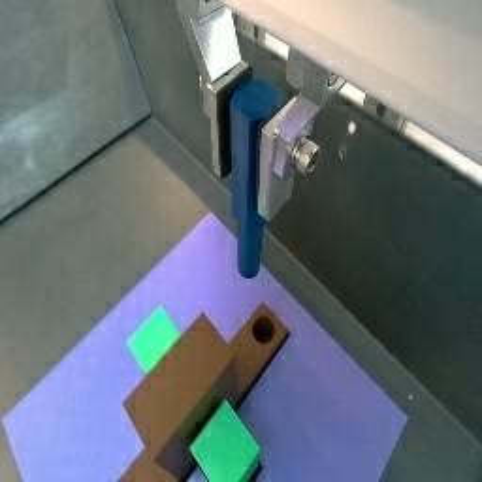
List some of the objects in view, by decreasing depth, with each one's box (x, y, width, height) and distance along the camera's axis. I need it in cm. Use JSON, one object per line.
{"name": "brown block", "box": [230, 303, 60, 104], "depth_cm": 26.6}
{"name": "purple sheet", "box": [4, 215, 403, 267], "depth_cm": 22.9}
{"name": "green block", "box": [128, 309, 53, 66], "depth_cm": 20.6}
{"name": "green block", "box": [190, 401, 70, 81], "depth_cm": 17.4}
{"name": "brown block", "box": [124, 314, 113, 164], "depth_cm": 16.2}

